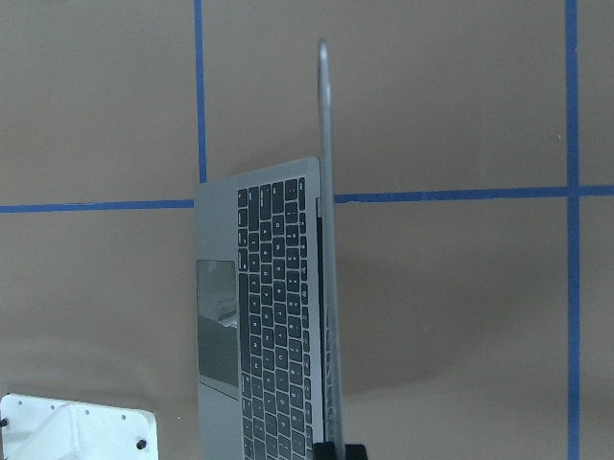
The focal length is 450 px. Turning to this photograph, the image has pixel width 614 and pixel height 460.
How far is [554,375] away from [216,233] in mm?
344

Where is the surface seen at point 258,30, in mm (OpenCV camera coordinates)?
(-54, -226, 498)

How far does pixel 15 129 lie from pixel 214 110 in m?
0.28

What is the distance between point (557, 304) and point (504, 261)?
0.197 feet

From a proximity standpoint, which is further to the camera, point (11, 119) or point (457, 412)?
point (11, 119)

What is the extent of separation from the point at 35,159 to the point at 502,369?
603 millimetres

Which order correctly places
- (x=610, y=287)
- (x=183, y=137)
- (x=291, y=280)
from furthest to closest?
1. (x=183, y=137)
2. (x=610, y=287)
3. (x=291, y=280)

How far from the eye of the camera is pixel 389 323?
0.46 m

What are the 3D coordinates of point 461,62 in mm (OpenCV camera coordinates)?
(149, -163, 429)

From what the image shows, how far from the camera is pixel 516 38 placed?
1.352 ft

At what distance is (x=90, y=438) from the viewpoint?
0.54m

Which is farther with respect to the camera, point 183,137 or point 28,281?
point 28,281

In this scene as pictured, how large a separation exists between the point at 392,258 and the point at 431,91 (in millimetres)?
170

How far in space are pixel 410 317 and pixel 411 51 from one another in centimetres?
26.8

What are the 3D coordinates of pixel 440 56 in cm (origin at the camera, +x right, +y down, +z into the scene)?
(13.1, -17.2, 43.6)

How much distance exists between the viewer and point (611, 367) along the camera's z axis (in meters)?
0.40

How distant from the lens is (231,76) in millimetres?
516

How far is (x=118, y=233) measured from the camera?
0.55 metres

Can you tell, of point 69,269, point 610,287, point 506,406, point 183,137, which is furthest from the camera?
point 69,269

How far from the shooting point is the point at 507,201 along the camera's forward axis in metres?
0.42

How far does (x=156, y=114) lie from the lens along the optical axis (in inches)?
20.49

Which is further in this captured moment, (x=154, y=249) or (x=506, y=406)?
(x=154, y=249)

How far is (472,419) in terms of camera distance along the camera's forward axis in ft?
1.43
